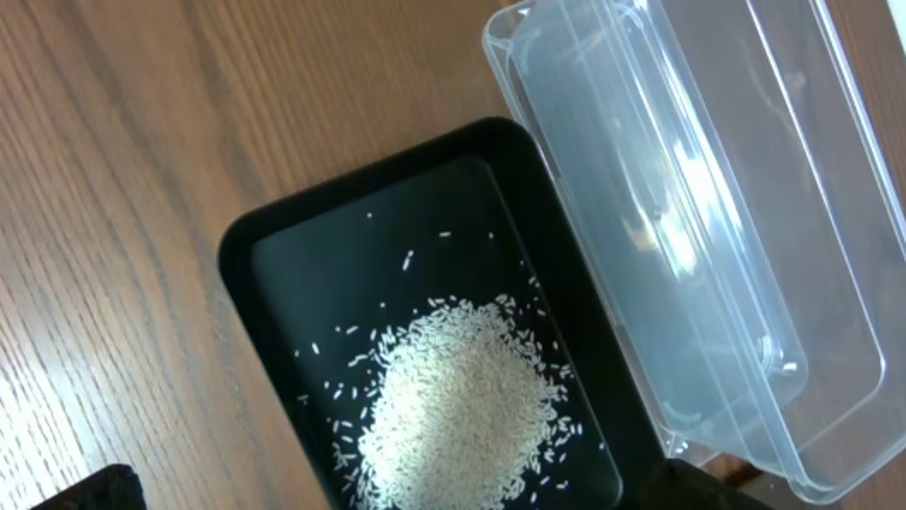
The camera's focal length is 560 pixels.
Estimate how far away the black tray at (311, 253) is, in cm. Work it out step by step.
Real size ≈ 19.0 cm
Edge pixels: (306, 451), (610, 325)
Size in pixels = √((610 - 306)² + (451 - 325)²) = 329 px
Distance from the camera = focal length × real size / size in pixels = 560 × 19.0 / 329 = 32.3 cm
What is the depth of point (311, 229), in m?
0.311
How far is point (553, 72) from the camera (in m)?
0.324
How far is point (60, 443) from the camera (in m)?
0.276
